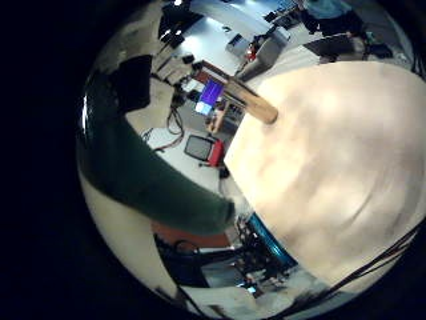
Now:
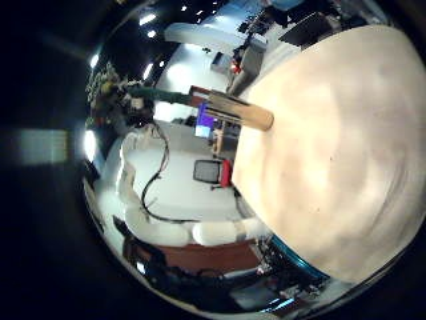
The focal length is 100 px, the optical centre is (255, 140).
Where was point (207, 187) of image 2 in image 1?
[195, 163]
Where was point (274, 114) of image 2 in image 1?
[280, 111]
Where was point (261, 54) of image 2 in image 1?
[280, 47]
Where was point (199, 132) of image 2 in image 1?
[199, 108]
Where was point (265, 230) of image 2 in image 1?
[246, 210]
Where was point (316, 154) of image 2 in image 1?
[306, 154]
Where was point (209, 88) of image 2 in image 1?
[219, 67]
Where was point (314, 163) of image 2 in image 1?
[303, 161]
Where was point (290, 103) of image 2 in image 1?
[297, 106]
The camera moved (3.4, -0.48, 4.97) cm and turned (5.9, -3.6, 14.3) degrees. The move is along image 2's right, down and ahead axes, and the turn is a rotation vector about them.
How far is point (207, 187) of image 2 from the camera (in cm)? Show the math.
Match in image 1: (195, 163)
Lens distortion: too large to triangulate
Depth by eye ≈ 186.9 cm
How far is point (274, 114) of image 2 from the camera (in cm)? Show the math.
Match in image 1: (280, 111)
Lens distortion: small
Without the rotation = (280, 111) rotated by (-5.9, 3.6, -14.3) degrees = (279, 115)
Disparity in x = 279 − 274 = 5 px, too small to triangulate
Depth by eye ≈ 43.8 cm
